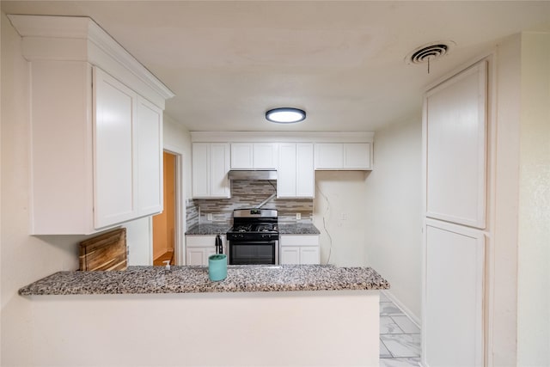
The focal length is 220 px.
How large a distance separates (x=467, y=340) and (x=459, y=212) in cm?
81

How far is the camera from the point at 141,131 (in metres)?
1.48

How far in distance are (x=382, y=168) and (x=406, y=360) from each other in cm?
225

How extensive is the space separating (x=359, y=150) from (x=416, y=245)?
1.59 meters

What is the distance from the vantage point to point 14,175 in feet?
3.35

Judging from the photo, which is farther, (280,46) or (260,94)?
(260,94)

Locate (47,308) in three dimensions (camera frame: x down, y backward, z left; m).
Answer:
(0.64, -1.12, 1.16)

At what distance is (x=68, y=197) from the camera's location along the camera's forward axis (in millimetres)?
1082

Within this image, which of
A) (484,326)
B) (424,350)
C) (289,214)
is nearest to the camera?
(484,326)

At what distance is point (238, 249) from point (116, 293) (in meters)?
2.09

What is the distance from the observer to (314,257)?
10.8 feet

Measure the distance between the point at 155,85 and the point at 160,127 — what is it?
311 mm

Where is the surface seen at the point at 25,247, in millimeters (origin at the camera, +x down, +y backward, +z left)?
(313, -1062, 1212)

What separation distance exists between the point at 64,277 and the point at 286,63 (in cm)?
175

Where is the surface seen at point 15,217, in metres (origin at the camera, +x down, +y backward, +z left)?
(0.16, -1.02, 1.21)

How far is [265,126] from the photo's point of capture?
309 cm

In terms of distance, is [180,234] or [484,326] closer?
[484,326]

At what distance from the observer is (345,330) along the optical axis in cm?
117

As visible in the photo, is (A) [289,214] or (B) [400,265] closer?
(B) [400,265]

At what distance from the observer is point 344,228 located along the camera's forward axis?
386cm

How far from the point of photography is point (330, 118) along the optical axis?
2.66 meters

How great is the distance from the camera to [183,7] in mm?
945

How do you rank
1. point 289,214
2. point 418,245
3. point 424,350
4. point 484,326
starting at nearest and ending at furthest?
point 484,326, point 424,350, point 418,245, point 289,214
